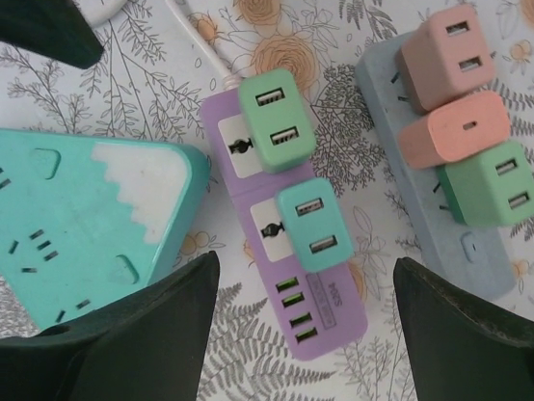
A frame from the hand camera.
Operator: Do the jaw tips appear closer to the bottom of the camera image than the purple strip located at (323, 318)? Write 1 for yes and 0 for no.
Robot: 0.
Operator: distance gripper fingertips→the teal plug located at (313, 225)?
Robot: It's 0.025 metres.
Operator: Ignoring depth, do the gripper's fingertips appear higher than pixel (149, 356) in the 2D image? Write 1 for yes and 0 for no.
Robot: 1.
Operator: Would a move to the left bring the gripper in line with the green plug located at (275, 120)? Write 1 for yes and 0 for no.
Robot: 1
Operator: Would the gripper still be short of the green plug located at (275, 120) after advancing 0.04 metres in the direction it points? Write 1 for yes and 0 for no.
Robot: 1
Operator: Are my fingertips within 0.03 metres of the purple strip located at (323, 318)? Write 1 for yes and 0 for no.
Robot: 0
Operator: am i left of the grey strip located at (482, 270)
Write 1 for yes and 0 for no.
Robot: 1
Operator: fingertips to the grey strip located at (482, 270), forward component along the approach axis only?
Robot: Something like 0.045 metres.
